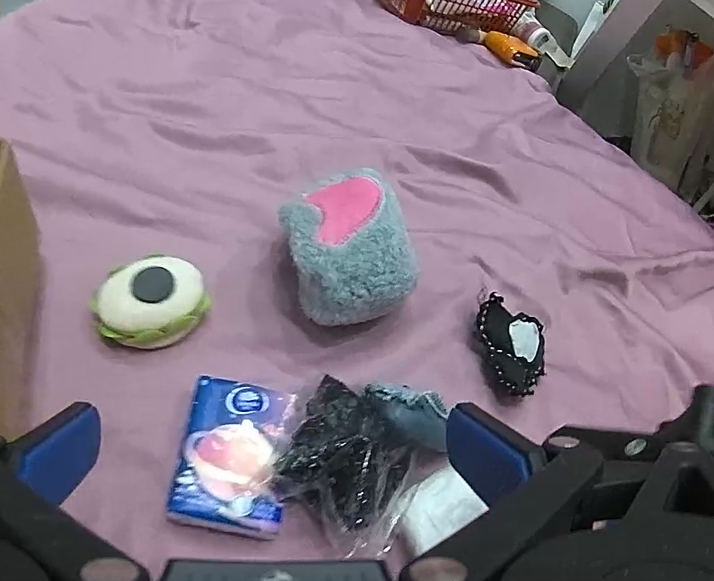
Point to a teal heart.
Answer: I don't see a teal heart.
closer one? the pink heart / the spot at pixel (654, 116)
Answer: The pink heart
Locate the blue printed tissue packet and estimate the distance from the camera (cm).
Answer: (225, 462), 24.1 centimetres
